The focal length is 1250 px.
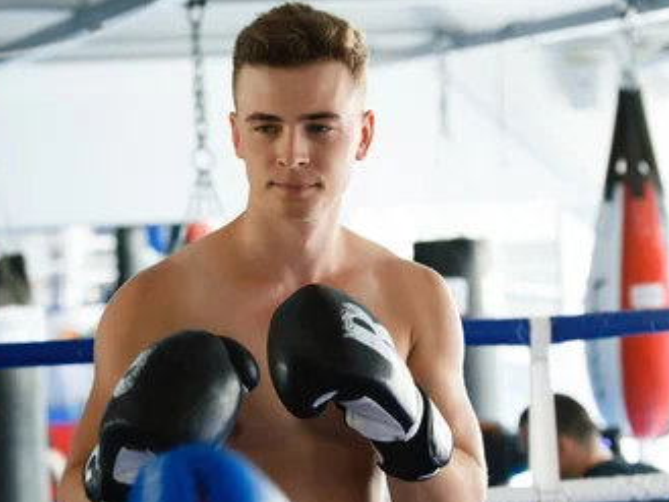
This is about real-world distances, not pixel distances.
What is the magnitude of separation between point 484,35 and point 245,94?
4474 mm

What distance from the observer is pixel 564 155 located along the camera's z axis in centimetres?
842

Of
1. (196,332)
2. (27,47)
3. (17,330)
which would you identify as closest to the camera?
(196,332)

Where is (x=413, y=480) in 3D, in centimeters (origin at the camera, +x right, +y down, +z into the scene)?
(9, 26, 143)

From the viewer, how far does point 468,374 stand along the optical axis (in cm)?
545

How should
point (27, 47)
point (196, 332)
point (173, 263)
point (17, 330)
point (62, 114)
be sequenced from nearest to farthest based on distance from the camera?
point (196, 332), point (173, 263), point (27, 47), point (17, 330), point (62, 114)

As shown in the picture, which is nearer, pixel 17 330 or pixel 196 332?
pixel 196 332

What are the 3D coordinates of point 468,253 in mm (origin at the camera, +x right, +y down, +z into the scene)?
(652, 9, 6160)

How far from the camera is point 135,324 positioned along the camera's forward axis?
5.12 feet

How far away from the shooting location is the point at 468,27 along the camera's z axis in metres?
6.25

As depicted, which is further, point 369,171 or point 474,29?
point 369,171

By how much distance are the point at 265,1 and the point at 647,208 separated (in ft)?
5.61

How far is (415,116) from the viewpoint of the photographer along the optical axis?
815cm

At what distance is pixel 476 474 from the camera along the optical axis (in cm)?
154

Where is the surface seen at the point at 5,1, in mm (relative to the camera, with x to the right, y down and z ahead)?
(-1181, -897, 4423)

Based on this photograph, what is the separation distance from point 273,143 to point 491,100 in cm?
698

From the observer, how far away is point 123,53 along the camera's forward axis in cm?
628

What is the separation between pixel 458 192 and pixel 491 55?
36.6 inches

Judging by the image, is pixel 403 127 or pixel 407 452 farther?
pixel 403 127

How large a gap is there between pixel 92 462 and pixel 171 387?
0.53 ft

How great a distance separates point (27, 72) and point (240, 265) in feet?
20.0

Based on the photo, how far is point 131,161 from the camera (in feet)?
25.9

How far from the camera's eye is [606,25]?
491cm
